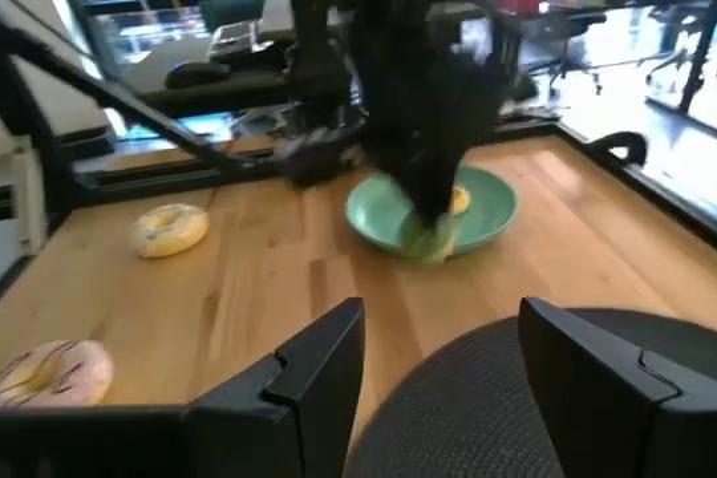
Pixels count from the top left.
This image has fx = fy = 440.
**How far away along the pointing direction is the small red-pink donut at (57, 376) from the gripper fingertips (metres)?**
Estimated 0.169 m.

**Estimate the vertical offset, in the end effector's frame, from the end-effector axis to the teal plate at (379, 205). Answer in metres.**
The TCP, moving up or down in gripper coordinates to center on the teal plate at (379, 205), needs to go 0.093 m down.

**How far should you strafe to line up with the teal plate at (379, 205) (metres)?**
Looks like 0.049 m left.

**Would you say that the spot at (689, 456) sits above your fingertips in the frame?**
No.

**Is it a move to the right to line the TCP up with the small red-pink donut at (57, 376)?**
no

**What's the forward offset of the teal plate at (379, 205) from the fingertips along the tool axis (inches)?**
16.8 in ahead.

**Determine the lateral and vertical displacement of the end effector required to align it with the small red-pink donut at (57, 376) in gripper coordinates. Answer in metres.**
It's 0.273 m left and 0.152 m down in the gripper's frame.

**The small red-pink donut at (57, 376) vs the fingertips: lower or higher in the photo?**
The small red-pink donut at (57, 376) is lower in the photo.

